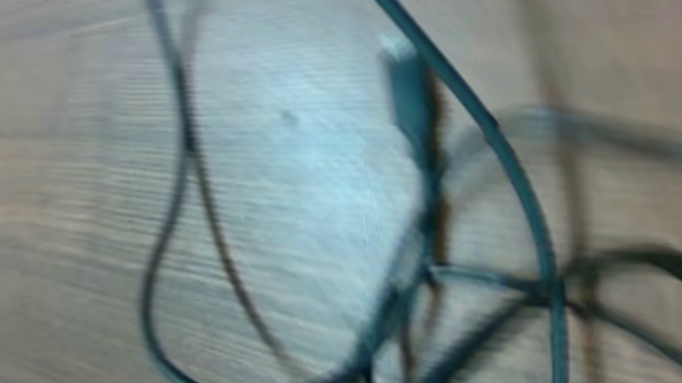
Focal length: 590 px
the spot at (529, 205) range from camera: 15.8 centimetres
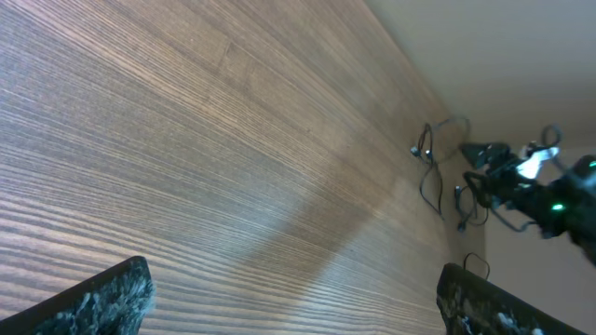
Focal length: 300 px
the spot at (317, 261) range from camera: 39.0 centimetres
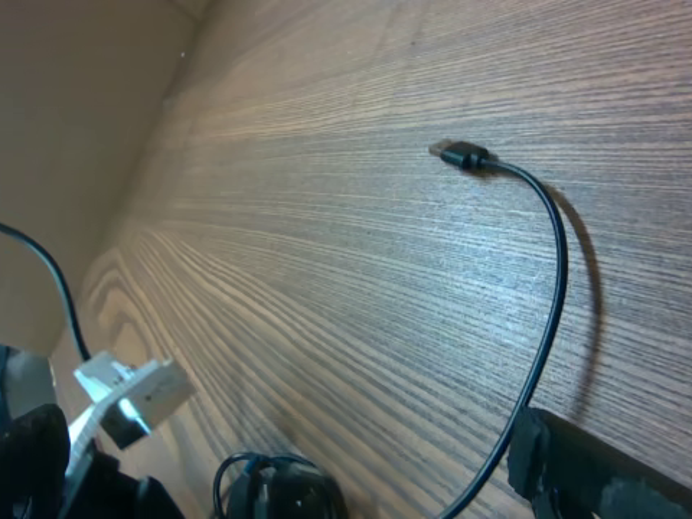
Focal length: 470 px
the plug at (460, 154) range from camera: 23.5 centimetres
